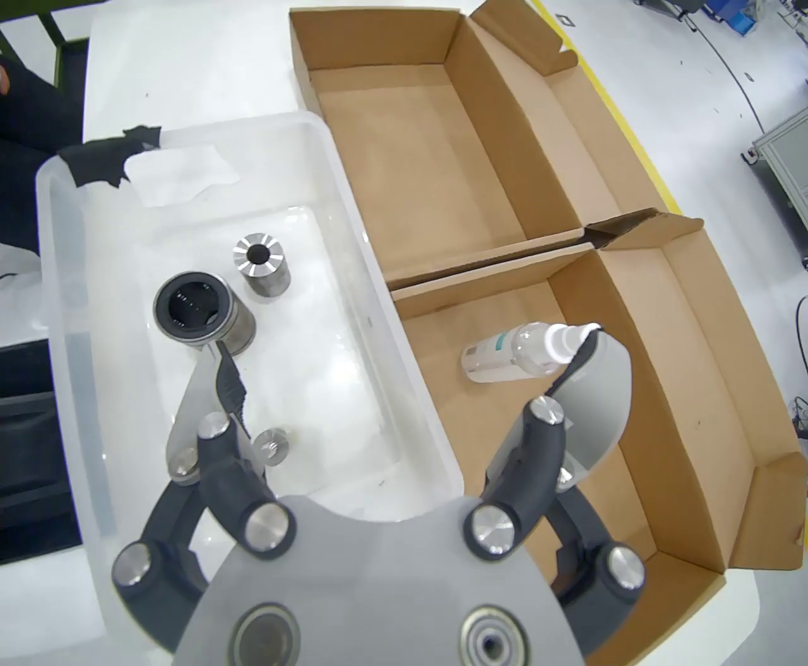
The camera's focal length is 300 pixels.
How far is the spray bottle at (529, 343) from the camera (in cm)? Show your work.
Real size: about 3.9 cm
Edge pixels: (527, 323), (534, 378)
Apparent size = sqrt((534 - 527)^2 + (378 - 323)^2) = 55 px
Depth = focal length * real size / apparent size = 300 * 3.9 / 55 = 21.3 cm
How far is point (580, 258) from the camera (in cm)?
29.7
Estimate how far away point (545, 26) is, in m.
0.38
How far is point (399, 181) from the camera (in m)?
0.34
